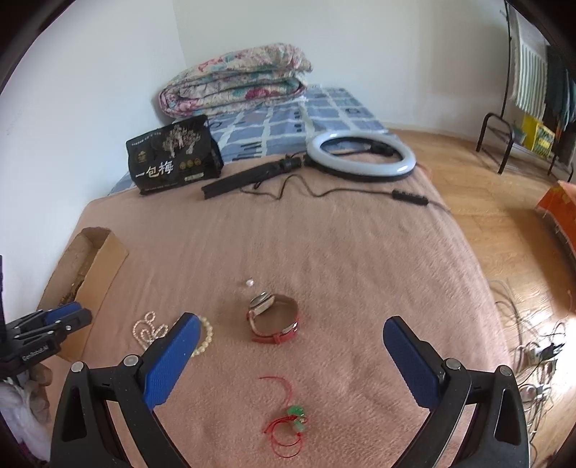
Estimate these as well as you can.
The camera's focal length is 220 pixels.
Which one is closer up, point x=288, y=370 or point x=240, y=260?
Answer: point x=288, y=370
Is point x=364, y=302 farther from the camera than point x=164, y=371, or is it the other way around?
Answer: point x=364, y=302
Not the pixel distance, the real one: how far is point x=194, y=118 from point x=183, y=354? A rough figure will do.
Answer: roughly 47 cm
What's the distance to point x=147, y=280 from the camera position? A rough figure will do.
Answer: roughly 31 cm
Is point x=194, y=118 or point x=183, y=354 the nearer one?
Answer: point x=183, y=354
